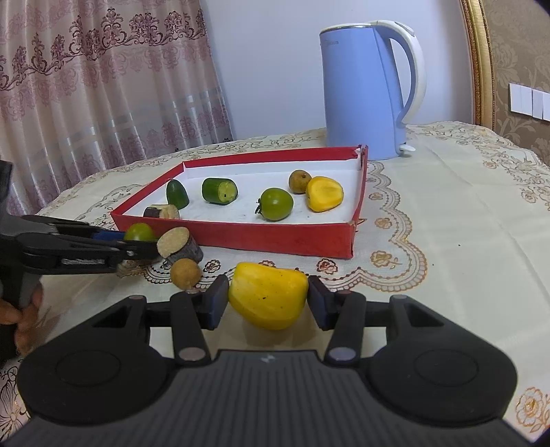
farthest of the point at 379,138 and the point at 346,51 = the point at 379,138
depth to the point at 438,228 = 209 mm
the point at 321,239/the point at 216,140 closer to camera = the point at 321,239
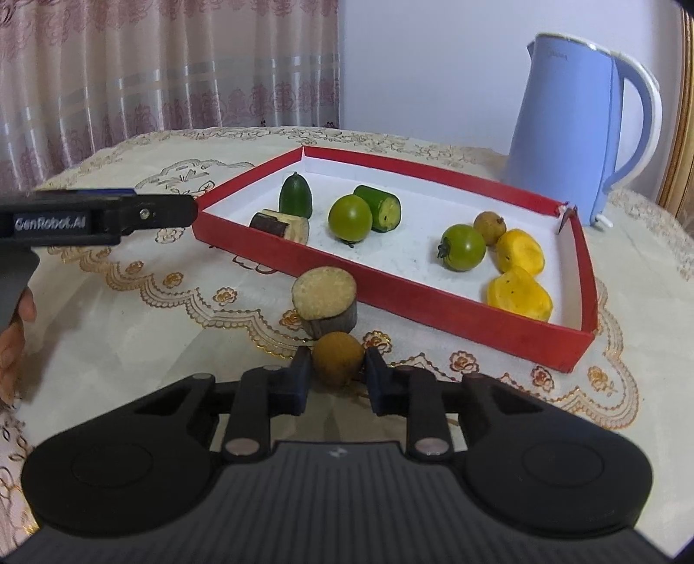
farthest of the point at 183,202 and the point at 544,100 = the point at 544,100
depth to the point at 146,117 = 806 mm
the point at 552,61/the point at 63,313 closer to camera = the point at 63,313
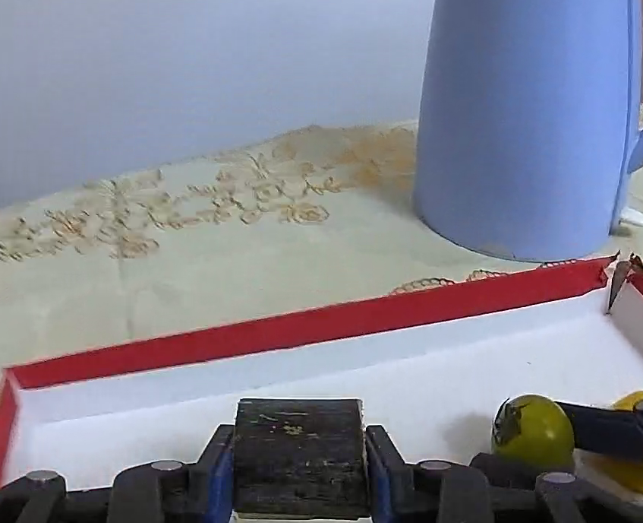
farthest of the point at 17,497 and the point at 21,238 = the point at 21,238
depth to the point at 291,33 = 916 mm
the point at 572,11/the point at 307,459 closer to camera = the point at 307,459
